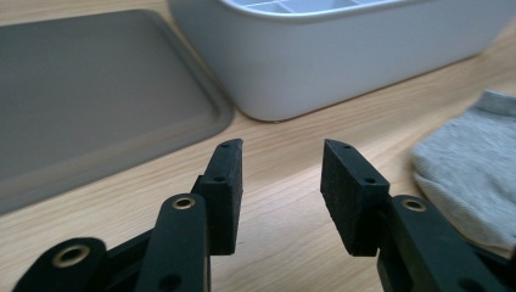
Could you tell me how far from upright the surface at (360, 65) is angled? 2 deg
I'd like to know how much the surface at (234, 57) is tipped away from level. 85 deg
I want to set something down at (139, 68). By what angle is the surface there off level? 1 deg
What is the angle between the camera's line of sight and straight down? 42 deg
